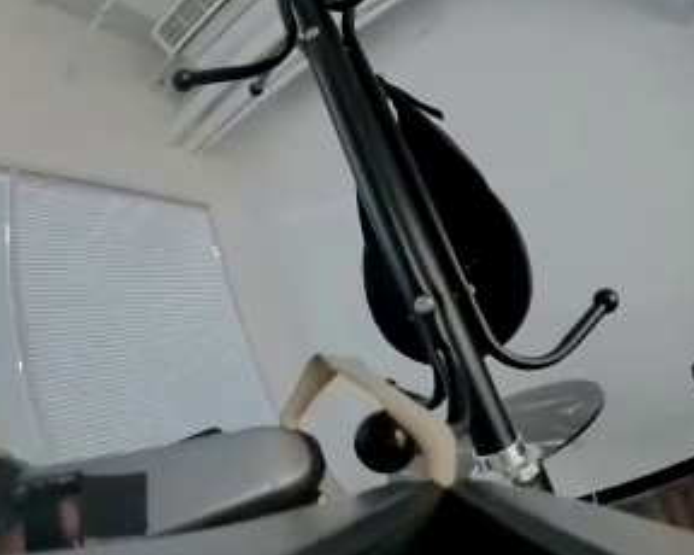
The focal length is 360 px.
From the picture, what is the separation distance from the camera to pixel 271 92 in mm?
2024

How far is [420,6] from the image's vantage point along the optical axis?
6.045ft

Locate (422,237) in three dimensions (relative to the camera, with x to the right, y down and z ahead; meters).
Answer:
(0.049, -0.027, 0.236)

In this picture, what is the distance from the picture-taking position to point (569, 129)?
53.73 inches

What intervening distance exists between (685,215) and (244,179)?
2.475 m

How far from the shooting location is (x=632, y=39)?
1197 mm

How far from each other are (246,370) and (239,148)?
1466mm

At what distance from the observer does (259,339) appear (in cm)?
209.4

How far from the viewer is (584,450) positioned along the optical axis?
1263 mm

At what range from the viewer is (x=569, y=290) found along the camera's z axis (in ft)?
4.403

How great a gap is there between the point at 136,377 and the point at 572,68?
239.4cm

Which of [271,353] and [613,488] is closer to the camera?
[613,488]

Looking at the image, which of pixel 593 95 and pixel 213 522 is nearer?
pixel 213 522

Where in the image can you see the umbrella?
(360, 392)

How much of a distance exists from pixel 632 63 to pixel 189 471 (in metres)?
2.004

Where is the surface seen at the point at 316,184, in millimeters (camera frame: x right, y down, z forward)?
(-180, -529, 2104)

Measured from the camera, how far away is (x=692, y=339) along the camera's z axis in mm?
1038

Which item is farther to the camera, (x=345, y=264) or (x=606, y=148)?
(x=345, y=264)
